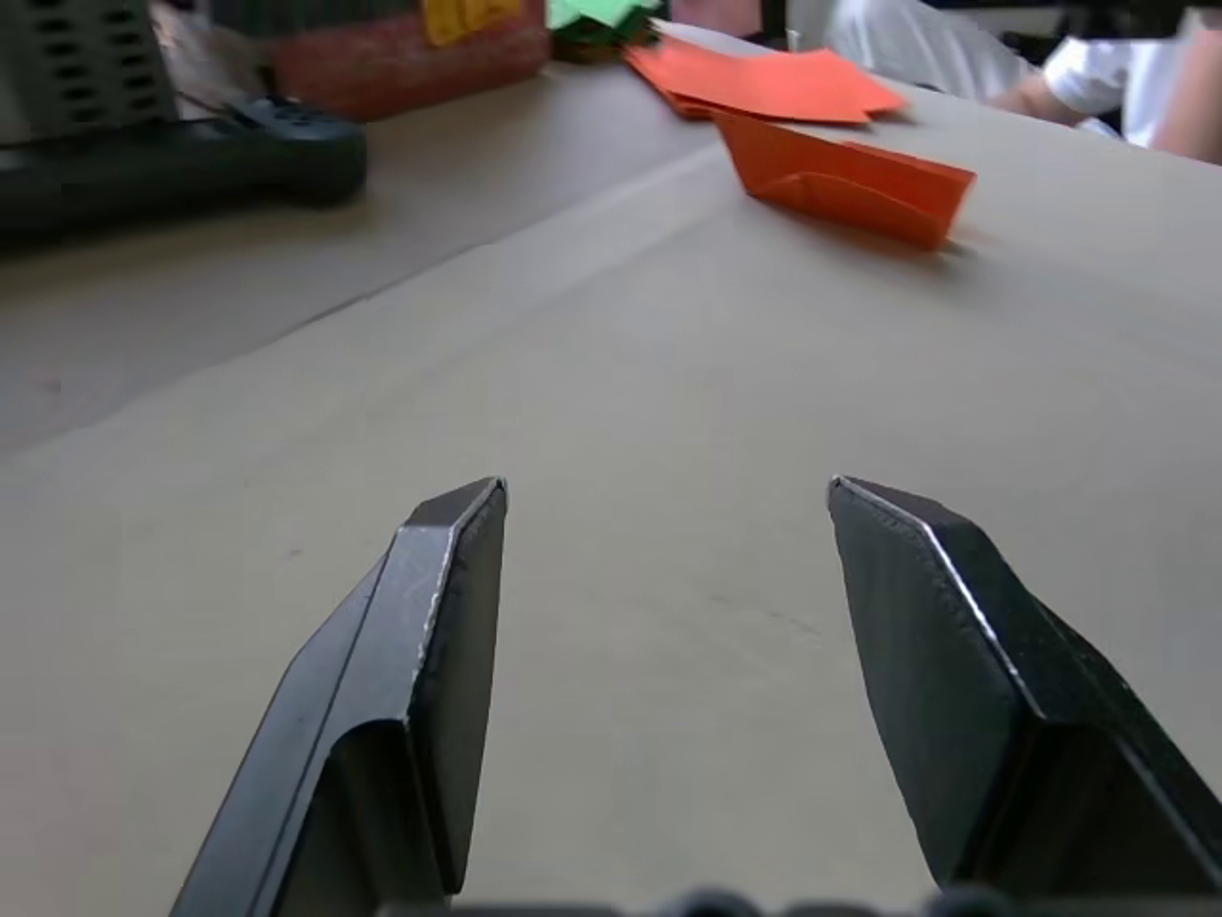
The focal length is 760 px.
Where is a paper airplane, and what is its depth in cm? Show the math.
Location: (841, 176)
Edge pixels: (730, 155), (957, 214)
Apparent size = √((957 - 730)² + (214 - 155)²) = 235 px
True size ≈ 12.0 cm
Distance = focal length · true size / apparent size = 760 · 12.0 / 235 = 38.8 cm
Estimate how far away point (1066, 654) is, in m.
0.063
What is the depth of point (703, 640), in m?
0.193
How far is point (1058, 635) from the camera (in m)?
0.065
